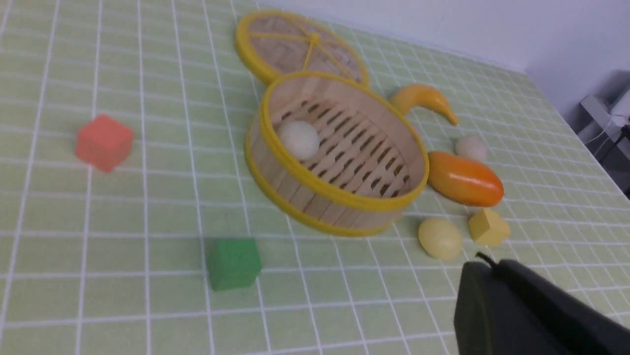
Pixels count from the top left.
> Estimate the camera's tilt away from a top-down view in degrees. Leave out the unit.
50
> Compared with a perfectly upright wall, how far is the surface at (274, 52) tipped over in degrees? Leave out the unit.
74
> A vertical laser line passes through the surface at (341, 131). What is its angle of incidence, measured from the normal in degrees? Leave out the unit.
3
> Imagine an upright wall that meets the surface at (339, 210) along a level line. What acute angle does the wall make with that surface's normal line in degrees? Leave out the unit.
87
